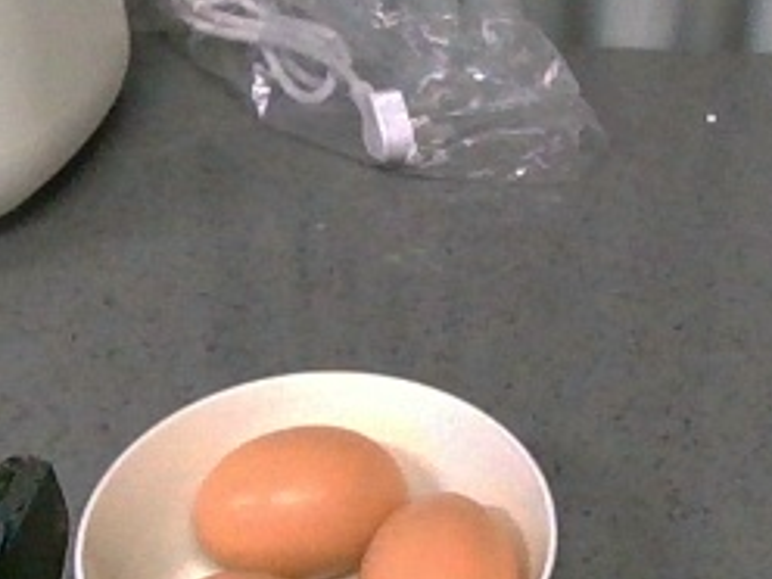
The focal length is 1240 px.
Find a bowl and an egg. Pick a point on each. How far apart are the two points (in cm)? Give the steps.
Bowl: pixel (138, 555), depth: about 32.9 cm
Egg: pixel (297, 499), depth: about 33.1 cm
Difference across the image: about 4.5 cm
Depth difference = 33.1 - 32.9 = 0.2 cm
Distance = sqrt(difference across the image^2 + depth difference^2) = sqrt(4.5^2 + 0.2^2) = 4.5 cm
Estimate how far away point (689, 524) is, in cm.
37.8
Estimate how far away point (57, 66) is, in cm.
50.7
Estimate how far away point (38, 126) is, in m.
0.502
